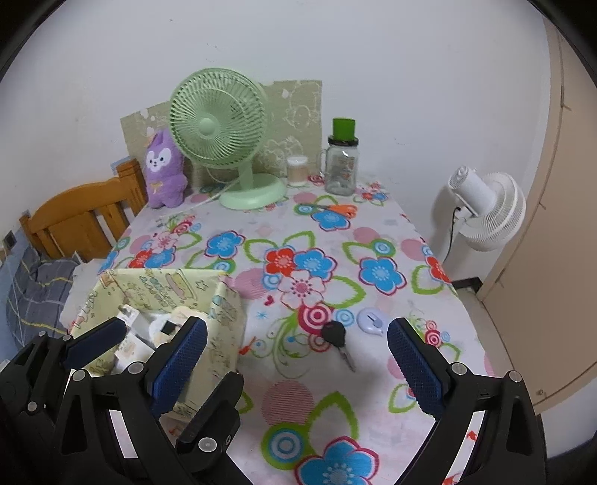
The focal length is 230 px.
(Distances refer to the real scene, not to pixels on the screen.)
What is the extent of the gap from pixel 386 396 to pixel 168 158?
0.662 meters

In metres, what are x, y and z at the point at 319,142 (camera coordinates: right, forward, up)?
(0.066, 0.587, 0.317)

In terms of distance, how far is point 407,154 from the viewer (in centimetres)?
61.3

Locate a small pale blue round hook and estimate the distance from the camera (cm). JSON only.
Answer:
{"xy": [370, 321], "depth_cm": 28.1}

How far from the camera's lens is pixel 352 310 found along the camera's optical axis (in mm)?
306

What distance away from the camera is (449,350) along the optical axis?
0.789 ft

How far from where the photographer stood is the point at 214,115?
0.331m

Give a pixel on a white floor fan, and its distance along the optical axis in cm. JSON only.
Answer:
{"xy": [489, 209], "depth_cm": 51.1}

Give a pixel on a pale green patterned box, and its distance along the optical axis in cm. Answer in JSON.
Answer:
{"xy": [228, 313], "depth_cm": 22.7}

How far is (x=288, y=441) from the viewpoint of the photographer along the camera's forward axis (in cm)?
18.2

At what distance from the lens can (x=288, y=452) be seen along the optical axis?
6.78 inches

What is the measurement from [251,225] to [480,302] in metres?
1.425

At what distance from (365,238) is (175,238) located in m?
0.391

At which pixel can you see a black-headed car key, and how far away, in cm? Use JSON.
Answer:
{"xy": [338, 341], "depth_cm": 27.0}

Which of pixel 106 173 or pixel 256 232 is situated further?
pixel 106 173

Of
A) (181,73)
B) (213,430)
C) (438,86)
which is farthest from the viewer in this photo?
(438,86)

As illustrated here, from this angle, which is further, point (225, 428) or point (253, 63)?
point (253, 63)

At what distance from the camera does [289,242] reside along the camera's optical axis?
42.1 cm

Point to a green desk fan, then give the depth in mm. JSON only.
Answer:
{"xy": [220, 127], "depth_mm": 347}

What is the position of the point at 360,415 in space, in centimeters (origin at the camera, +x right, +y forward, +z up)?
(7.0, 20.0, -17.4)

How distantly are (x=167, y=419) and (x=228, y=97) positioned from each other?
48.4 centimetres

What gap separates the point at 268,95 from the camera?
19.23 inches
